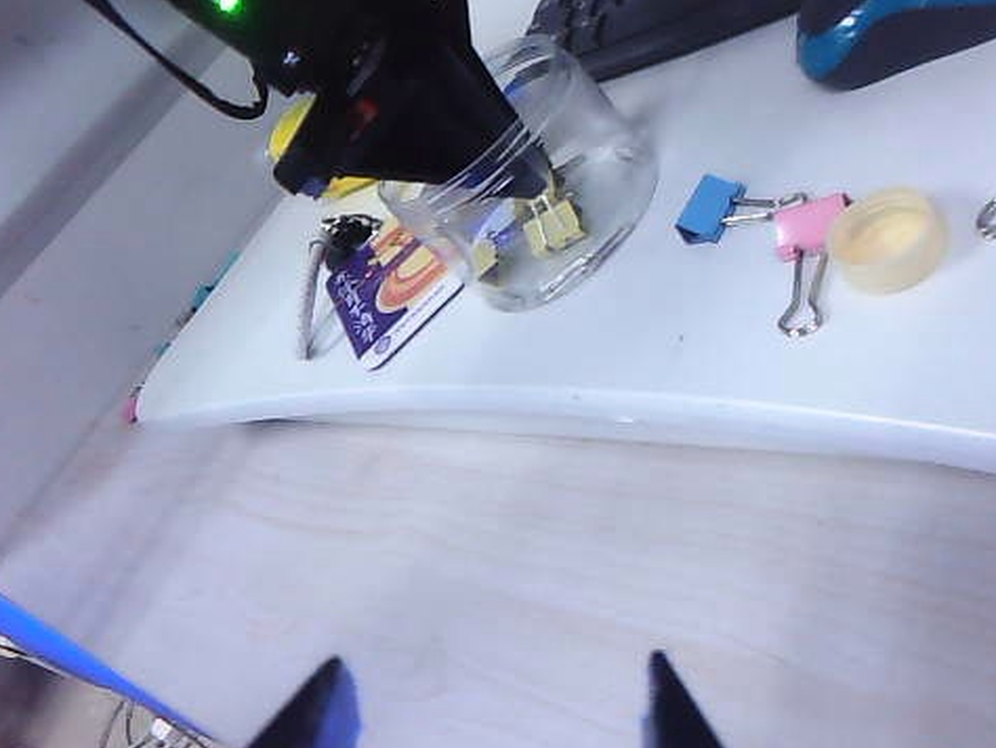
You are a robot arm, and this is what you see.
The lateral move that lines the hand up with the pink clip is 7 centimeters to the right.
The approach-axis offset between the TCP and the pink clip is 21 centimeters.
